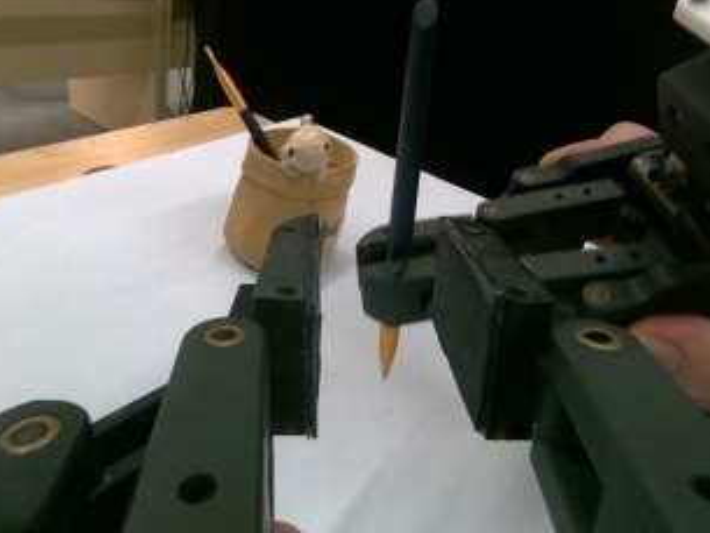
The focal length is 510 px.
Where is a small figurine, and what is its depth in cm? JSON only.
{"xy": [306, 152], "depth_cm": 28.7}
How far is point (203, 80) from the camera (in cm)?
147.7
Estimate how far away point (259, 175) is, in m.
0.309
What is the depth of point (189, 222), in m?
0.373
